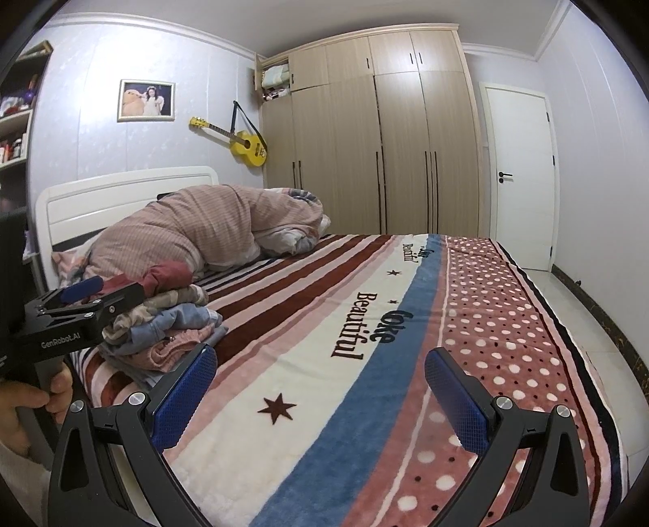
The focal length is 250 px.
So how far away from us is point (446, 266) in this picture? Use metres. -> 0.800
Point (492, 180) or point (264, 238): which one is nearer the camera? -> point (264, 238)
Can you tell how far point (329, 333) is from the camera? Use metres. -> 0.491
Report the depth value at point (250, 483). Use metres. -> 0.190
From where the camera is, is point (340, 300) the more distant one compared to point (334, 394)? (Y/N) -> Y
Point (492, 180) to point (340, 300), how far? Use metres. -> 2.443
